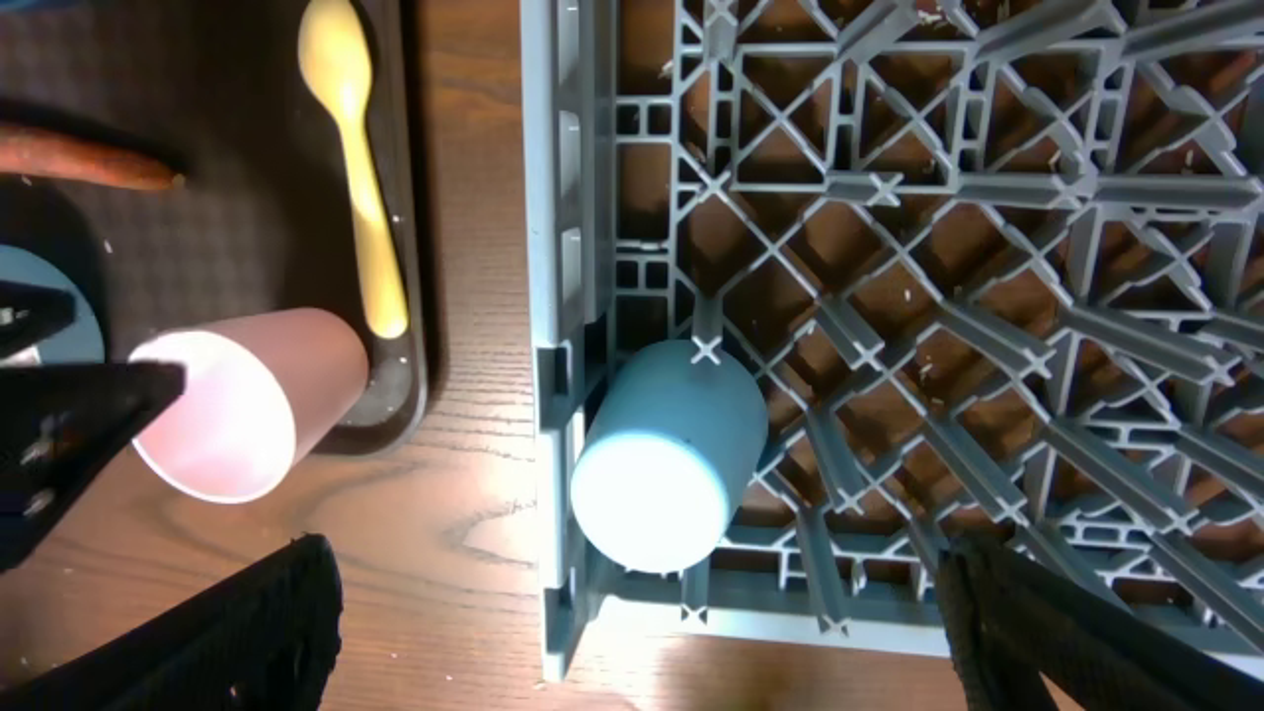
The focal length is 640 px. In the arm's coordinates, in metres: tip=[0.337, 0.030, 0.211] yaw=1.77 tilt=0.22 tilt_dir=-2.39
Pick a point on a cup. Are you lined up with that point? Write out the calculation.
Cup: at (273, 364)
Spot straight below the gripper: (682, 323)
Offset right in the picture ≈ -0.160 m
Offset up in the picture ≈ -0.010 m
Picture right, in the arm's axes = (cos(yaw), sin(yaw)) = (cos(1.77), sin(1.77)) = (-0.198, 0.980)
Picture up, in the arm's axes = (-sin(yaw), cos(yaw)) = (-0.980, -0.198)
Move = offset right · picture right + offset up · picture up = -0.160 · (-0.198, 0.980) + (-0.010) · (-0.980, -0.198) = (0.041, -0.155) m
Goal = tip + move = (0.337, 0.030) + (0.041, -0.155) = (0.378, -0.125) m
Length of the move = √(0.041² + (-0.155)²) = 0.160 m
Lined up (within 0.02 m)? 0.160 ≥ 0.02, so no
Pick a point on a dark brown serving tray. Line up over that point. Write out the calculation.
Dark brown serving tray: at (164, 78)
Spot straight below the gripper: (682, 323)
Offset right in the picture ≈ -0.255 m
Offset up in the picture ≈ 0.112 m
Picture right, in the arm's axes = (cos(yaw), sin(yaw)) = (cos(1.77), sin(1.77)) = (-0.198, 0.980)
Picture up, in the arm's axes = (-sin(yaw), cos(yaw)) = (-0.980, -0.198)
Move = offset right · picture right + offset up · picture up = -0.255 · (-0.198, 0.980) + 0.112 · (-0.980, -0.198) = (-0.059, -0.272) m
Goal = tip + move = (0.337, 0.030) + (-0.059, -0.272) = (0.278, -0.242) m
Length of the move = √((-0.059)² + (-0.272)²) = 0.278 m
Lined up before moving (within 0.02 m)? 0.278 ≥ 0.02, so no
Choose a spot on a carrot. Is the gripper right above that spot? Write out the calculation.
Carrot: at (46, 155)
Spot straight below the gripper: (682, 323)
Offset right in the picture ≈ -0.310 m
Offset up in the picture ≈ 0.075 m
Picture right, in the arm's axes = (cos(yaw), sin(yaw)) = (cos(1.77), sin(1.77)) = (-0.198, 0.980)
Picture up, in the arm's axes = (-sin(yaw), cos(yaw)) = (-0.980, -0.198)
Move = offset right · picture right + offset up · picture up = -0.310 · (-0.198, 0.980) + 0.075 · (-0.980, -0.198) = (-0.012, -0.319) m
Goal = tip + move = (0.337, 0.030) + (-0.012, -0.319) = (0.325, -0.289) m
Length of the move = √((-0.012)² + (-0.319)²) = 0.319 m
Lined up (within 0.02 m)? 0.319 ≥ 0.02, so no
